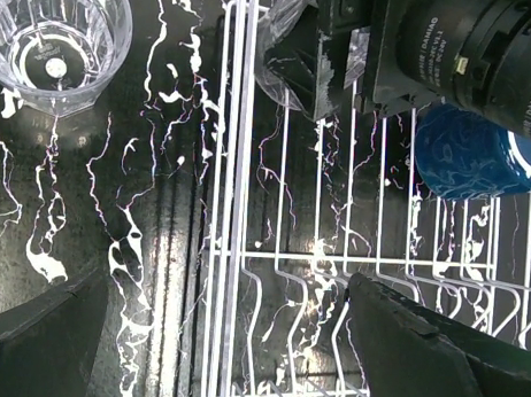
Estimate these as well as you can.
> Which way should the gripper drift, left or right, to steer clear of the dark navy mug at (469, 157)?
left
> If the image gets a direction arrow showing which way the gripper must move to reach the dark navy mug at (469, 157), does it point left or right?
right
